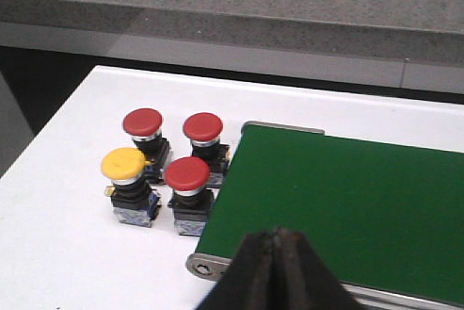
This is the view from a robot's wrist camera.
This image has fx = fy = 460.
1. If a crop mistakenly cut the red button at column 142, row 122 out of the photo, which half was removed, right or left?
left
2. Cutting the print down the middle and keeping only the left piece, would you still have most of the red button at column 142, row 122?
yes
